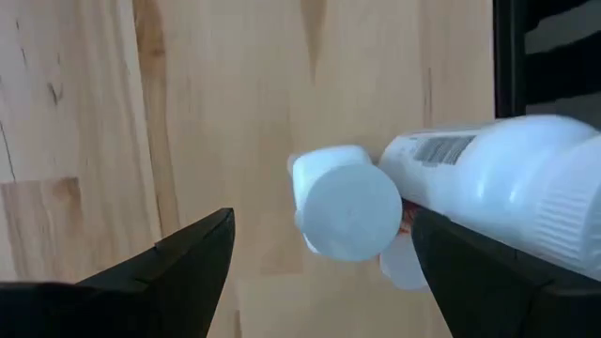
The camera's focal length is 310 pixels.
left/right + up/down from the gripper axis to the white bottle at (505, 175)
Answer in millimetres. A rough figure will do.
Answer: 55 millimetres to the right, then 21 millimetres up
